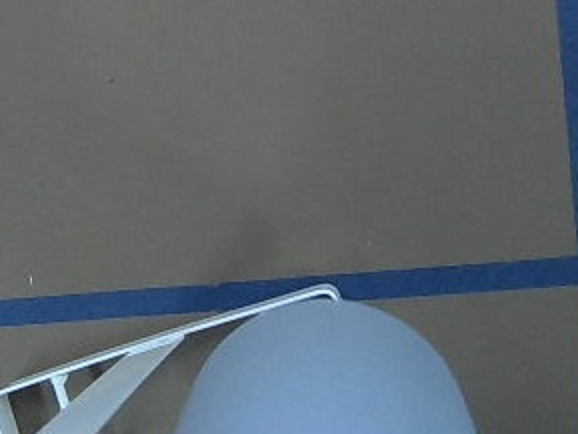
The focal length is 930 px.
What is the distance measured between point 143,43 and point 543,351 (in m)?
0.18

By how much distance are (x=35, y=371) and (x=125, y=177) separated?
80 millimetres

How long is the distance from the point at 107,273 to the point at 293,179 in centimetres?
7.7

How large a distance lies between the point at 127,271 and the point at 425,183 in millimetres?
113

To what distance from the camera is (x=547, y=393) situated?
1.093 ft

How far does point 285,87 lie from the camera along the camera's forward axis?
13.08 inches

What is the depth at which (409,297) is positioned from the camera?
0.33 m

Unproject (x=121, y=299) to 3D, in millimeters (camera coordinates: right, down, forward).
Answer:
(-62, 30, 342)

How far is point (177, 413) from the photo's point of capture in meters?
0.34

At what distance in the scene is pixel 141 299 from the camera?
341mm

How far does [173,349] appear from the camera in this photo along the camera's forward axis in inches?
13.41

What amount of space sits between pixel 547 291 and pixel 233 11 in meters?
0.15

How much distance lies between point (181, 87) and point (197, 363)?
10.0cm

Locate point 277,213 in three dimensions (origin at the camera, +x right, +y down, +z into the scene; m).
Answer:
(-0.004, -0.002, 0.336)

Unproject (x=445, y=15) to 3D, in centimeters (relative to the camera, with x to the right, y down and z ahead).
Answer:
(5.5, -7.1, 32.6)

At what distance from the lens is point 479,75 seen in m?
0.33

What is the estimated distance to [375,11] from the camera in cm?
32.8

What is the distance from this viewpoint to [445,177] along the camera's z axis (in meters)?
0.33
